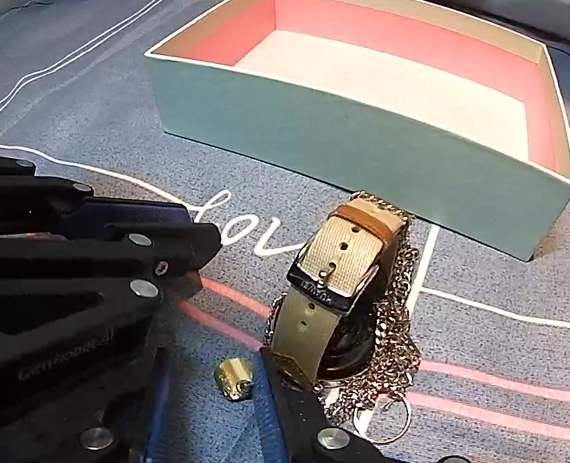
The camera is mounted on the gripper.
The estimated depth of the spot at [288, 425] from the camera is 83 mm.
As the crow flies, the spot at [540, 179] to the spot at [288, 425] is 129 mm.
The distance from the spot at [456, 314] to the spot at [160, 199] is 134 mm.
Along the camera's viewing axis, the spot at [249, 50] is 279 mm out.
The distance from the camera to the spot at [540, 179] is 138 mm.
